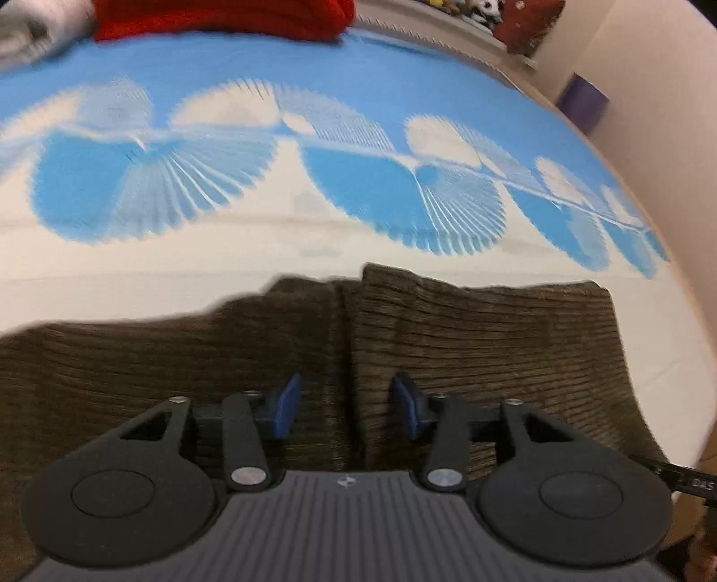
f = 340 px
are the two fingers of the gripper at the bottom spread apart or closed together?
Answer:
spread apart
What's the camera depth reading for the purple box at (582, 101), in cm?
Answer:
About 96.0 centimetres
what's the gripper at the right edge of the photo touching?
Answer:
it's touching the lower right corner of the dark brown ribbed fabric.
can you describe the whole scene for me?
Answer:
a dark brown ribbed piece of clothing is spread over a bed with a blue and white patterned sheet. a gripper with blue-tipped fingers is in front of it, and part of another gripper shows at the right edge. at the back there's some red fabric, a plush toy and a purple object near the wall.
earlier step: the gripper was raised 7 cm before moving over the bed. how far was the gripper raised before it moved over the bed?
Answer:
it was raised 7 cm.
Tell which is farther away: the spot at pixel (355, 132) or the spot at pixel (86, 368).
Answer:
The spot at pixel (355, 132)
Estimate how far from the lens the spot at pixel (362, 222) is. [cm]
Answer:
About 27.7 centimetres
